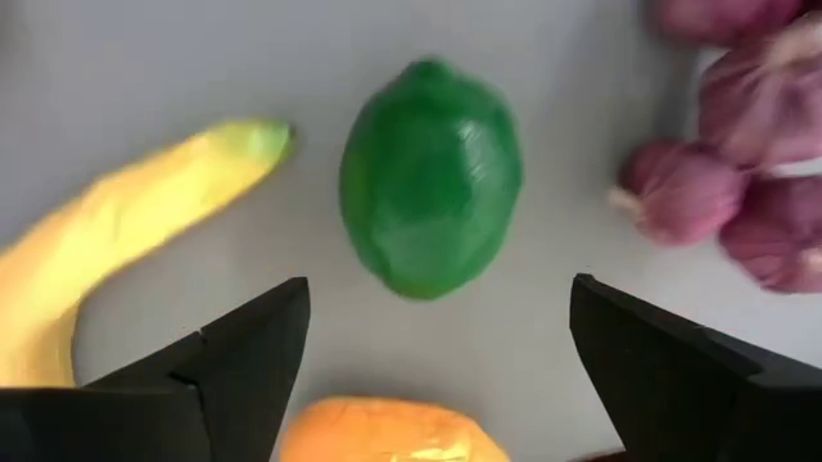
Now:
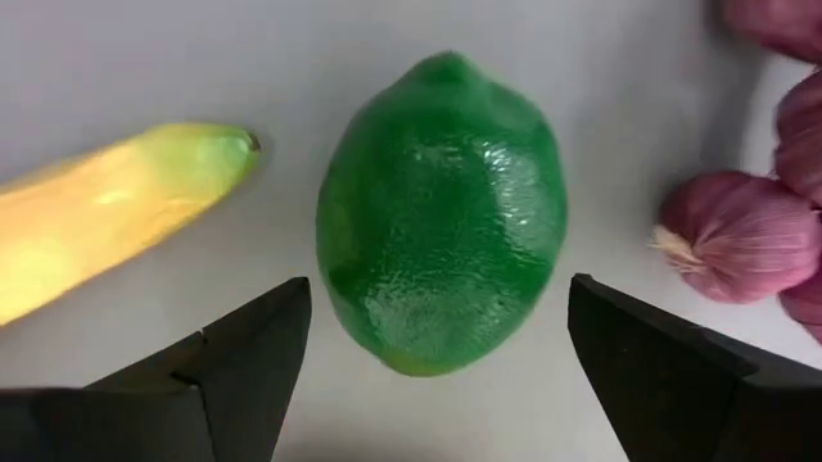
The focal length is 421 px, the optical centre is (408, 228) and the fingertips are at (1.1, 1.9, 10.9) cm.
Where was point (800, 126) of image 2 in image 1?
[714, 97]
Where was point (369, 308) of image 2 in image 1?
[381, 246]
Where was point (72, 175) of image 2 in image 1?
[164, 161]
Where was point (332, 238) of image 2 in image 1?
[352, 197]
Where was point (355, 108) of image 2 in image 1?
[362, 100]
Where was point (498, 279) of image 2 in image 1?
[475, 219]
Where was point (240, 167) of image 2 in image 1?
[282, 150]
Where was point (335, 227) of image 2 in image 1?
[354, 190]
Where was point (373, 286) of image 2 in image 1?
[384, 229]
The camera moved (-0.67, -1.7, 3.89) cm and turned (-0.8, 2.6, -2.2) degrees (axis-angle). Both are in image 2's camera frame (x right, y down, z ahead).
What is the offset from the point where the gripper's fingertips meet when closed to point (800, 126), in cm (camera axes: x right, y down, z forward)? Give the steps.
Same point in image 1: (714, 97)
Lens distortion: small
With the camera's turn undone = (714, 97) rotated by (0.8, -2.6, 2.2) degrees = (692, 106)
Shift in x = 692 - 800 = -108 px
Pixels from centre = 692 - 408 = 284 px
Depth = (focal length · move right - pixels from centre · move ahead) / shift = (421 · (-0.67) - 284 · 3.89) / (-108) = (-282.07 - 1104.76) / (-108) = -1386.83 / (-108) = 12.8 cm
Right of the camera ≈ 12.1 cm
Down from the camera ≈ -3.1 cm
Offset = (right, down, depth) - fingertips = (12.1, -3.1, 12.8) - (1.1, 1.9, 10.9) = (11.0, -5.0, 1.9) cm
Is that point where the fingertips would close? no
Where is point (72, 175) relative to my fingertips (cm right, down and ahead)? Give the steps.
Same point in image 1: (164, 161)
Lens distortion: small
With the camera's turn undone = (164, 161) rotated by (0.8, -2.6, 2.2) degrees = (140, 143)
Shift in x = 140 - 72 = 68 px
Pixels from centre = 140 - 408 = -268 px
Depth = (focal length · move right - pixels from centre · move ahead) / shift = (421 · (-0.67) - (-268) · 3.89) / 68 = (-282.07 - (-1042.52)) / 68 = 760.45 / 68 = 11.2 cm
Right of the camera = (x - centre x) · depth / focal length = (72 - 408) · 11.2 / 421 = -8.9 cm
Down from the camera = (y - centre y) · depth / focal length = (175 - 228) · 11.2 / 421 = -1.4 cm
Offset = (right, down, depth) - fingertips = (-8.9, -1.4, 11.2) - (1.1, 1.9, 10.9) = (-10.0, -3.3, 0.3) cm
Is that point where the fingertips would close? no
